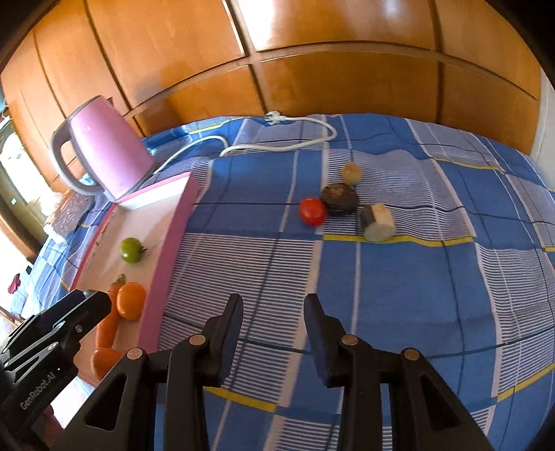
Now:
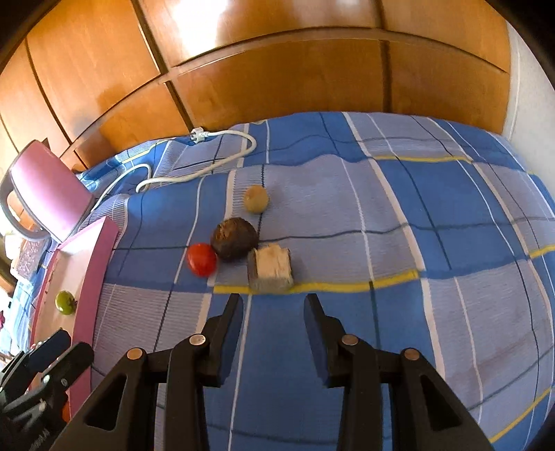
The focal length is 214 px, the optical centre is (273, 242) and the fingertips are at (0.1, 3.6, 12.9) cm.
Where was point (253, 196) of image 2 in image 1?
[352, 170]
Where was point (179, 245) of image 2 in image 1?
[278, 202]
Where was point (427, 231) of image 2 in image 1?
[475, 215]
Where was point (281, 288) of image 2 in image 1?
[383, 237]
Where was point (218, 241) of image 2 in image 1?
[330, 198]
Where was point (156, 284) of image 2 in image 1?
[257, 233]
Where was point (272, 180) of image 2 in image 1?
[361, 162]
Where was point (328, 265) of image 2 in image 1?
[412, 226]
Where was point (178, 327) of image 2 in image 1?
[289, 268]
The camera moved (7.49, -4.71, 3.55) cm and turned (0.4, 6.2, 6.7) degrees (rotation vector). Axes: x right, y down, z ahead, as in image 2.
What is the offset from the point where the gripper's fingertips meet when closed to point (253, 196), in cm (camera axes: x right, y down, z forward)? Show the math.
Same point in image 1: (352, 170)
Lens distortion: too large to triangulate
Depth by eye ~ 20.1 cm
Right of the camera = (x - centre x) * depth / focal length = (253 - 273) * 20.1 / 214 = -1.9 cm
Down from the camera = (y - centre y) * depth / focal length = (196 - 242) * 20.1 / 214 = -4.3 cm
From the fingertips = (right, down, depth) - fingertips = (-1.9, -4.3, 20.1) - (0.1, 3.6, 12.9) = (-2.0, -7.9, 7.2) cm
Between the fingers? no
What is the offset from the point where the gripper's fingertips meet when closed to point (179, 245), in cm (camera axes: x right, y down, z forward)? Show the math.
Same point in image 1: (278, 202)
Lens distortion: too large to triangulate
Depth by eye ~ 21.2 cm
Right of the camera ~ -10.0 cm
Down from the camera ~ 0.3 cm
From the fingertips = (right, down, depth) - fingertips = (-10.0, 0.3, 21.2) - (0.1, 3.6, 12.9) = (-10.1, -3.3, 8.3) cm
Between the fingers? no
